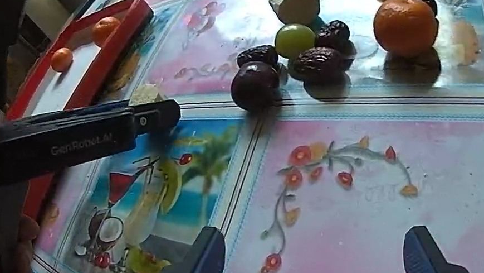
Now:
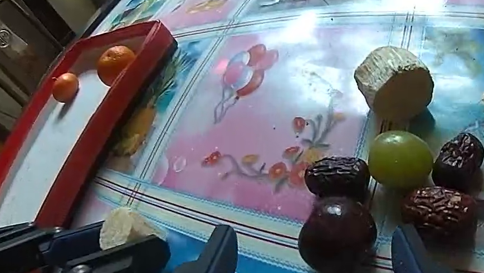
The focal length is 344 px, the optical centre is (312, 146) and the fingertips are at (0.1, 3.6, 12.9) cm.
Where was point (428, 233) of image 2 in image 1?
[308, 74]
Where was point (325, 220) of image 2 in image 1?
[244, 73]
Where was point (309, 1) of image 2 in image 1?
out of view
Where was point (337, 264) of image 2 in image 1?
[254, 102]
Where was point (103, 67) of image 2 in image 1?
[96, 33]
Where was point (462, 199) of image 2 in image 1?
[327, 49]
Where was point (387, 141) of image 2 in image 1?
[285, 29]
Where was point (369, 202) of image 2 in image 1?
[279, 70]
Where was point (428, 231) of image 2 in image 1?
[308, 72]
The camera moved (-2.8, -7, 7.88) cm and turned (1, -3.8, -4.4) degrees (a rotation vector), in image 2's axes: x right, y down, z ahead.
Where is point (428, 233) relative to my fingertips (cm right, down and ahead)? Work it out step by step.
Same point in image 1: (308, 74)
Lens distortion: small
Corrected for the turn = (308, 74) rotated by (-1, 3.8, 4.4) degrees = (336, 81)
Shift in y = 81 - 233 = -152 px
Pixels from centre = 81 - 146 = -65 px
Depth = (focal length * move down - pixels from centre * move ahead) / shift = (344 * (-7) - (-65) * 7.88) / (-152) = (-2408 - (-512.2)) / (-152) = -1895.8 / (-152) = 12.5 cm
Right of the camera ~ 4.5 cm
Down from the camera ~ 3.3 cm
Offset = (right, down, depth) - fingertips = (4.5, 3.3, 12.5) - (0.1, 3.6, 12.9) = (4.4, -0.3, -0.4) cm
Between the fingers? maybe
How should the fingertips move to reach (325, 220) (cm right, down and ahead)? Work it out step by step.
Same point in image 1: (244, 73)
Lens distortion: small
Corrected for the turn = (244, 73) rotated by (-1, 3.8, 4.4) degrees = (273, 76)
Shift in y = 76 - 220 = -144 px
Pixels from centre = 76 - 146 = -70 px
Depth = (focal length * move down - pixels from centre * move ahead) / shift = (344 * (-7) - (-70) * 7.88) / (-144) = (-2408 - (-551.6)) / (-144) = -1856.4 / (-144) = 12.9 cm
Right of the camera = (x - centre x) * depth / focal length = (325 - 312) * 12.9 / 344 = 0.5 cm
Down from the camera = (y - centre y) * depth / focal length = (220 - 146) * 12.9 / 344 = 2.8 cm
Offset = (right, down, depth) - fingertips = (0.5, 2.8, 12.9) - (0.1, 3.6, 12.9) = (0.4, -0.8, 0.0) cm
Between the fingers? yes
